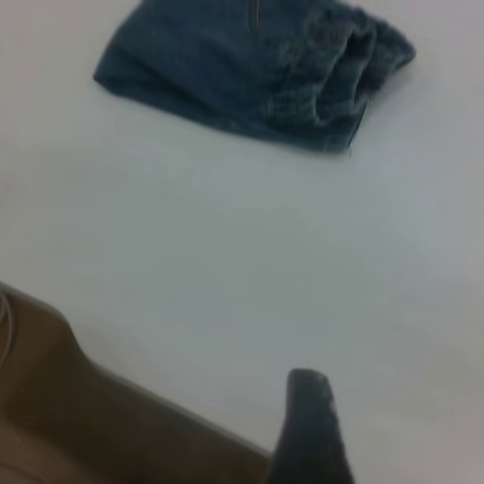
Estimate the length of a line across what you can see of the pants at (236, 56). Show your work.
True size ≈ 26.9 cm
Endpoints: (116, 31), (381, 87)
Size in pixels = √((381 - 116)² + (87 - 31)²) = 271 px
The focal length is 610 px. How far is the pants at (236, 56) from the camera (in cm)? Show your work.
Depth = focal length · true size / size in pixels = 610 · 26.9 / 271 = 60.5 cm
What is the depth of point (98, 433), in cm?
127.7
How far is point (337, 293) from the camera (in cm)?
48.4
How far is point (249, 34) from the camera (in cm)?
59.6
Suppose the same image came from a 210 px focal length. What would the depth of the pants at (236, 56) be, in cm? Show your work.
Depth = focal length · true size / size in pixels = 210 · 26.9 / 271 = 20.8 cm
